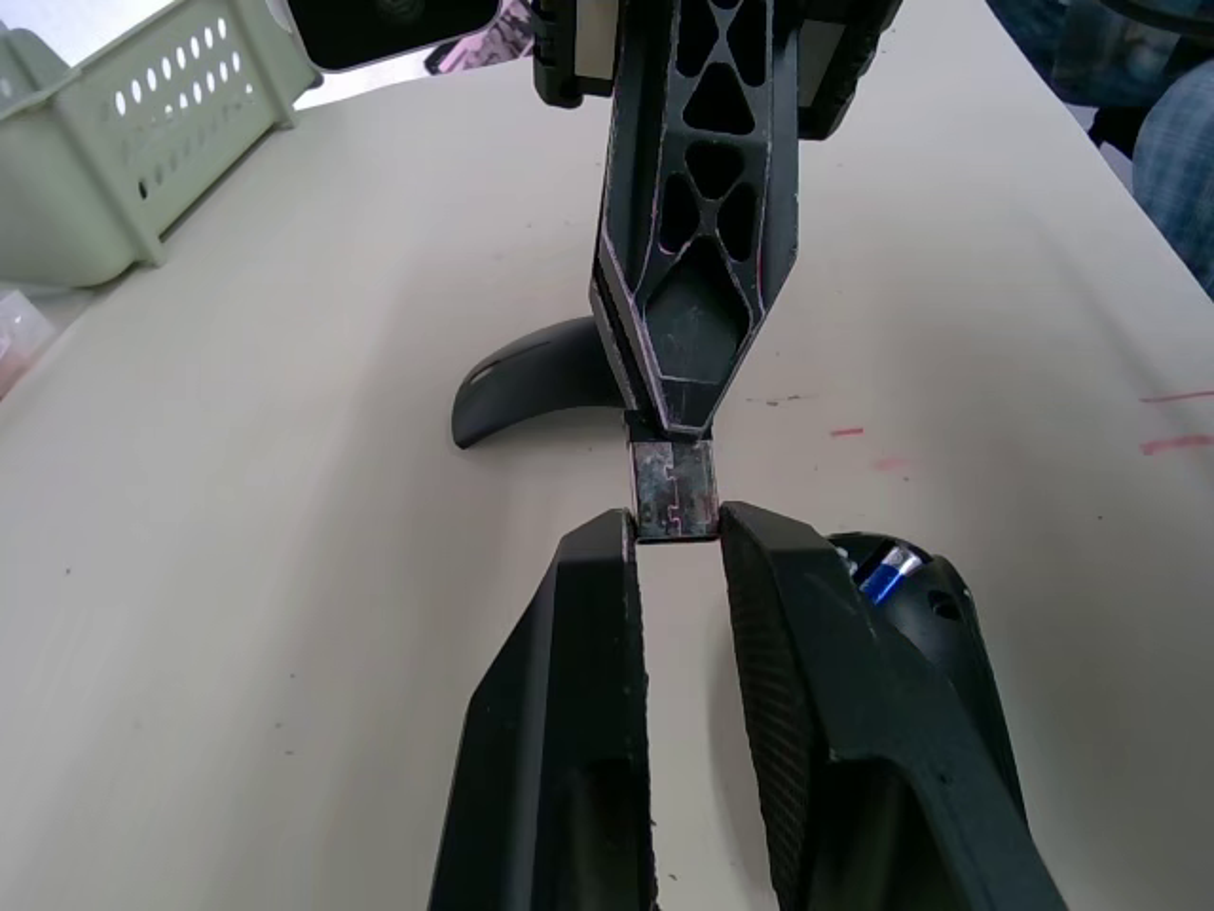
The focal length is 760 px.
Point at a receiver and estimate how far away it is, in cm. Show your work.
Pixel: (672, 490)
Edges: (673, 443), (676, 542)
Size in the image = √((676 - 673)² + (542 - 443)²) = 99 px
Real size ≈ 1.4 cm
Distance = focal length × real size / size in the image = 760 × 1.4 / 99 = 10.7 cm
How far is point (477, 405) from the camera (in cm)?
30.1
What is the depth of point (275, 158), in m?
0.594
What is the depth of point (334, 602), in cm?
26.6
